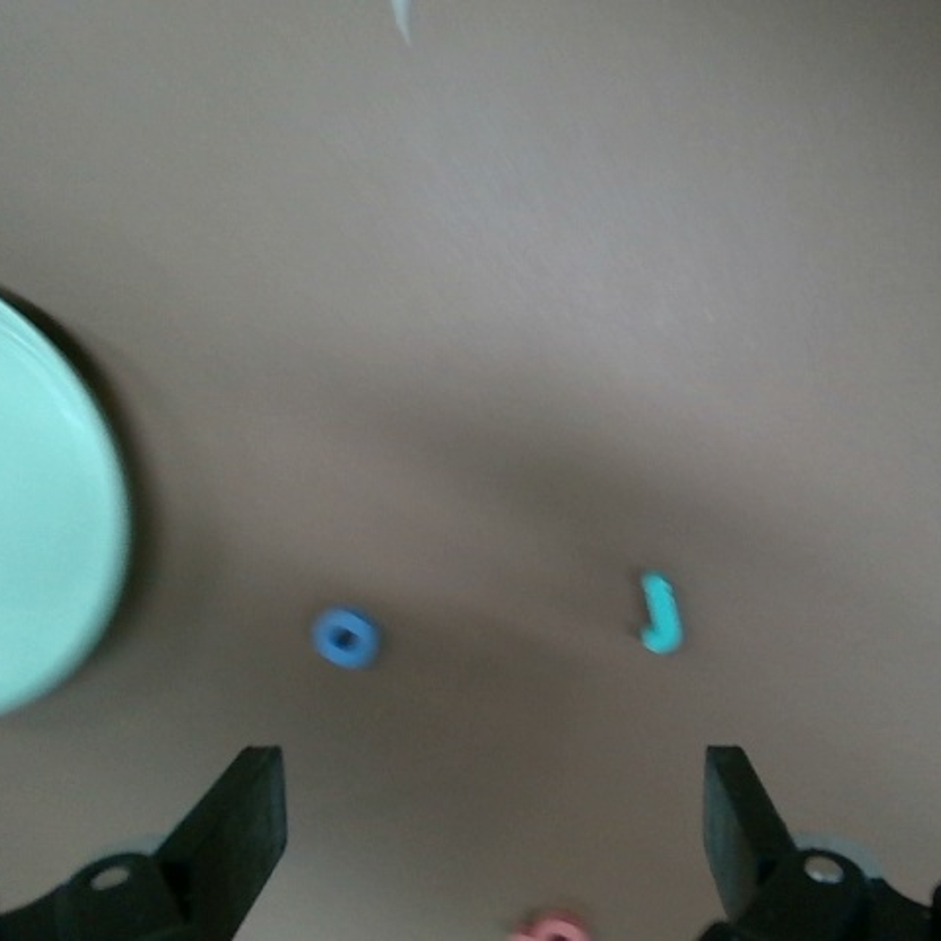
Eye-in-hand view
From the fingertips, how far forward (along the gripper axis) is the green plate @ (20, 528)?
17.2 centimeters.
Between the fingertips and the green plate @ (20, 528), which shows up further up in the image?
The green plate @ (20, 528).
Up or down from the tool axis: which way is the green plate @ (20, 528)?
Up.
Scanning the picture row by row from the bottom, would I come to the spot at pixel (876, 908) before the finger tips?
Yes.
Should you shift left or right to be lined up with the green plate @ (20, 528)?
Left.
